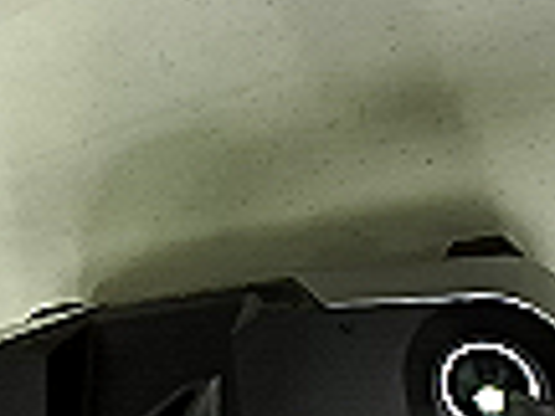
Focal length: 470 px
<question>From this vantage point, how far off is pixel (64,53)? Say it as you would aloud.</question>
<answer>Eighty-two centimetres.</answer>
<question>From this vantage point, how far off is pixel (341,331)? Say it as you would aloud.</question>
<answer>Thirty-two centimetres.</answer>
<question>From this vantage point, how far off is pixel (413,7)? Say it as you would aloud.</question>
<answer>Sixty centimetres.</answer>
